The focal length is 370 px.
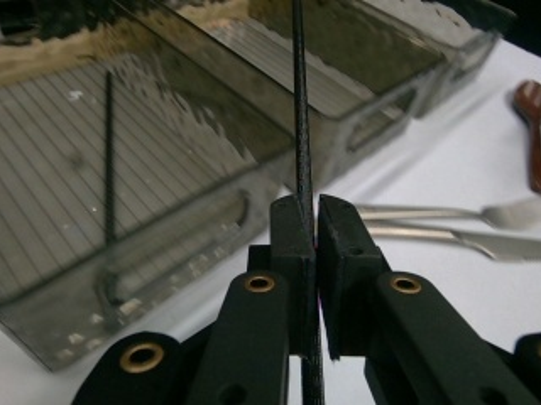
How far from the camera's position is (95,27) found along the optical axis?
32.1cm

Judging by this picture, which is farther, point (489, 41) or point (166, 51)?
point (489, 41)

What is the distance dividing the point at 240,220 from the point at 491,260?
7.44 inches

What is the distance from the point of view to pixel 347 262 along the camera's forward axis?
76mm

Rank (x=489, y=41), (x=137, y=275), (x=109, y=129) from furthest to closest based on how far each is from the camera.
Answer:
(x=489, y=41), (x=109, y=129), (x=137, y=275)

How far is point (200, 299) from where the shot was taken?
0.709ft

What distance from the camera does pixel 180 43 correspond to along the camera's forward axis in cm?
28.6

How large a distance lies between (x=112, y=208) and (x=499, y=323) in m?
0.27

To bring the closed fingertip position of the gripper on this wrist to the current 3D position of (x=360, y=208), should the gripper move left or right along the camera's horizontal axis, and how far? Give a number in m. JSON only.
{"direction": "right", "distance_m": 0.056}

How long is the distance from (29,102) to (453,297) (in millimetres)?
352

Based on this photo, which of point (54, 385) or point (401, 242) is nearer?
point (54, 385)

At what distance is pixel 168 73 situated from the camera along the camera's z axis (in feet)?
0.86

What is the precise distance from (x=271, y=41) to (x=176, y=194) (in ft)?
0.82

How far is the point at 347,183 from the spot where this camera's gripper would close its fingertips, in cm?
18.9

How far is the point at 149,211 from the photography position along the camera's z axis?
24.7cm

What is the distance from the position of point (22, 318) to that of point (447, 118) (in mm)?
384

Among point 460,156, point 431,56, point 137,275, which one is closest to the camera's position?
point 137,275

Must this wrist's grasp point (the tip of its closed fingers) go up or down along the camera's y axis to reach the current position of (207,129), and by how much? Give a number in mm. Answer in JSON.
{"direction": "up", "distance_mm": 59}

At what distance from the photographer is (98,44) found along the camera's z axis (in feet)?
1.08

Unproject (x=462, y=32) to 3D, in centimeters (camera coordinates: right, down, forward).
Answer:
(22.6, -20.0, 42.4)

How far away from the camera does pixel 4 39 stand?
0.30 m

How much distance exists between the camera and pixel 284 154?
19.4cm

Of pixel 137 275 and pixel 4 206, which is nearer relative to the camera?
pixel 137 275

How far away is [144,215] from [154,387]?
207mm

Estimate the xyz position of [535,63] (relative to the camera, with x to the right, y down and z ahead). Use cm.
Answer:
(35.9, -18.9, 48.7)

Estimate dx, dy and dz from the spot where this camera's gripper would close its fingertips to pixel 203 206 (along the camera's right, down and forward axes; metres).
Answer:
(-0.043, -0.006, 0.060)

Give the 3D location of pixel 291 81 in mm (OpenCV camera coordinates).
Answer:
(22, -123, 374)
